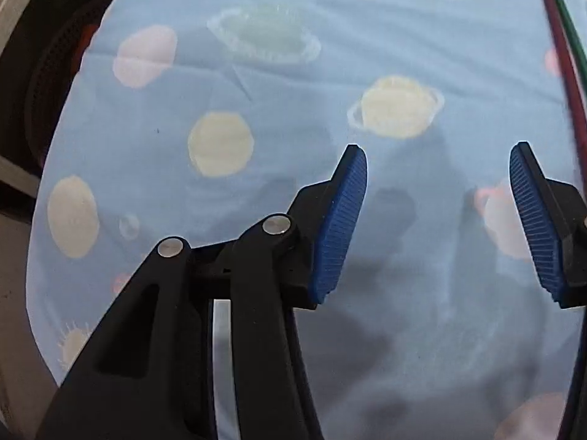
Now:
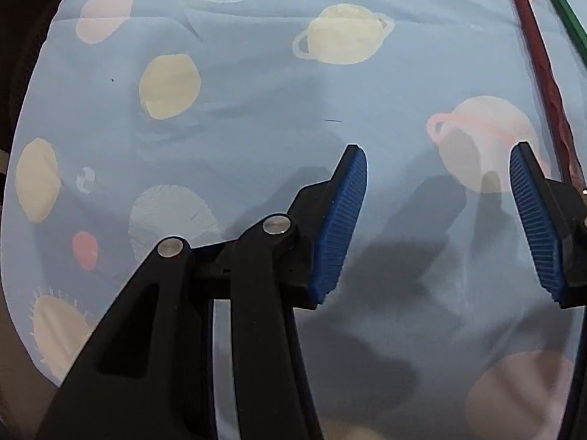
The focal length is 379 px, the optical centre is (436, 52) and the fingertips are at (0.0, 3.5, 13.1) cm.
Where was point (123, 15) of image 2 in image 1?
[166, 62]
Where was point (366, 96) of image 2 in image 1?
[417, 168]
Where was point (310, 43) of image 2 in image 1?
[365, 114]
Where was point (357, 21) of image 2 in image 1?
[409, 94]
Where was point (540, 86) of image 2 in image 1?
[581, 163]
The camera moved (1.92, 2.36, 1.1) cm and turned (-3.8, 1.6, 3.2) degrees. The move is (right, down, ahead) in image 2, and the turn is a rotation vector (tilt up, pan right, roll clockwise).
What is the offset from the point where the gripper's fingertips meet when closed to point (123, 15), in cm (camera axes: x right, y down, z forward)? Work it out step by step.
In image 1: (166, 62)
Lens distortion: too large to triangulate
Depth ≈ 15.9 cm
Right of the camera ≈ -17.7 cm
Down from the camera ≈ -2.1 cm
From the fingertips = (right, down, depth) - fingertips = (-17.7, -2.1, 15.9) - (0.0, 3.5, 13.1) = (-17.7, -5.6, 2.8) cm
Between the fingers? no
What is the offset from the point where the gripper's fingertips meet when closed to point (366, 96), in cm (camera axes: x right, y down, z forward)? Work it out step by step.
In image 1: (417, 168)
Lens distortion: small
With the camera's turn undone = (417, 168) rotated by (3.8, -1.6, -3.2) degrees = (413, 142)
Disparity in x = 413 - 366 = 47 px
Pixels from centre = 413 - 436 = -23 px
Depth = (focal length × move right - pixels from centre × move ahead) / disparity = (379 × 1.92 - (-23) × 1.1) / 47 = (727.68 - (-25.3)) / 47 = 752.98 / 47 = 16.0 cm
Right of the camera = (x - centre x) × depth / focal length = (366 - 436) × 16.0 / 379 = -3.0 cm
Down from the camera = (y - centre y) × depth / focal length = (96 - 52) × 16.0 / 379 = 1.9 cm
From the fingertips = (right, down, depth) - fingertips = (-3.0, 1.9, 16.0) - (0.0, 3.5, 13.1) = (-3.0, -1.6, 2.9) cm
Between the fingers? no
